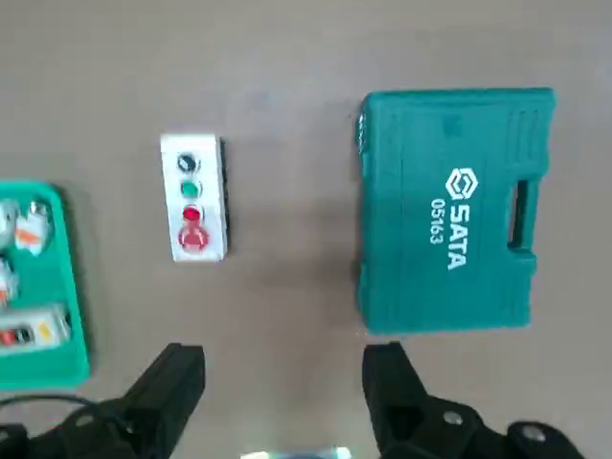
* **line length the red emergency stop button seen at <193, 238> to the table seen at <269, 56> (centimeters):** 27.5
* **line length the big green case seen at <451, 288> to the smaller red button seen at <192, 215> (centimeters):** 37.8
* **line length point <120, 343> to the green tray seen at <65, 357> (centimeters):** 9.2
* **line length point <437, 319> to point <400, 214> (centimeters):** 17.2
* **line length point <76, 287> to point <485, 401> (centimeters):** 72.7
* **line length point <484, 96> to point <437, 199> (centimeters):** 14.4
